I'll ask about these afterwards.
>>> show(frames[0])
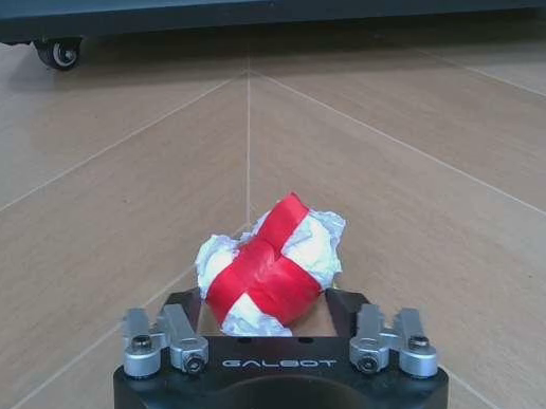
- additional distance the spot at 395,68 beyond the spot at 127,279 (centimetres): 16.1
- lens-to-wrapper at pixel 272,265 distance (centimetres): 19.6
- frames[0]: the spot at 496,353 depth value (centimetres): 22.1
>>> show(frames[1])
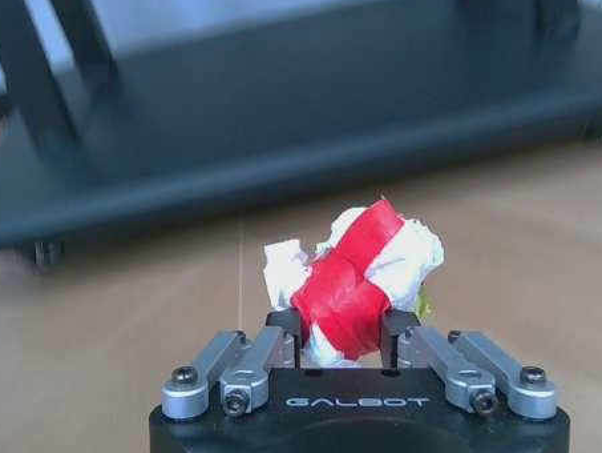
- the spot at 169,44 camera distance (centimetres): 73.1
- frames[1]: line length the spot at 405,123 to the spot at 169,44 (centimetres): 44.8
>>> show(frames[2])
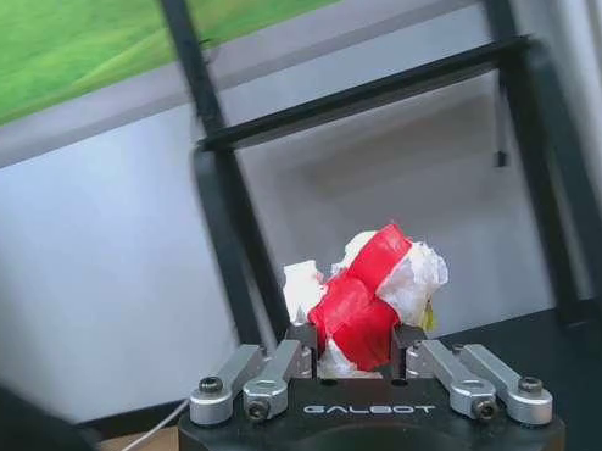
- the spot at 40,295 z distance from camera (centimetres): 115.2
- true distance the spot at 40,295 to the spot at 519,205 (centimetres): 108.9
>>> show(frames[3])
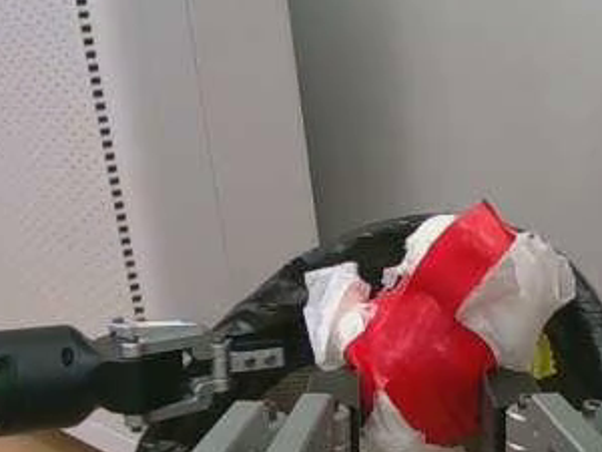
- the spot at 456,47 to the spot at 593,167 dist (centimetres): 27.3
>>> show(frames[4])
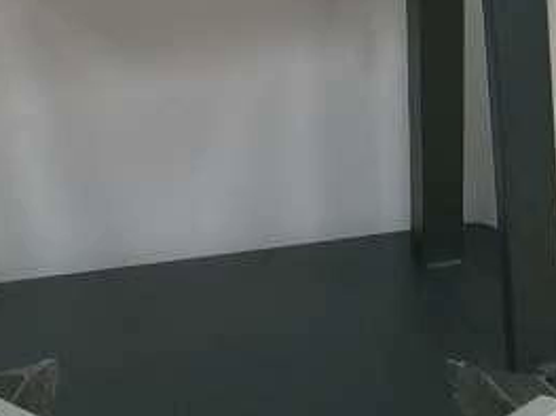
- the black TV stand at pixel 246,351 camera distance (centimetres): 70.7
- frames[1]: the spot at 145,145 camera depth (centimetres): 48.0
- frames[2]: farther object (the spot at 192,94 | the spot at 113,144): spot at 113,144
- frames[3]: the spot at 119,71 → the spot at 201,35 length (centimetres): 11.8
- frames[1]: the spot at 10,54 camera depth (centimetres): 46.6
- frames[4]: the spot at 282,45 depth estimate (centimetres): 85.0
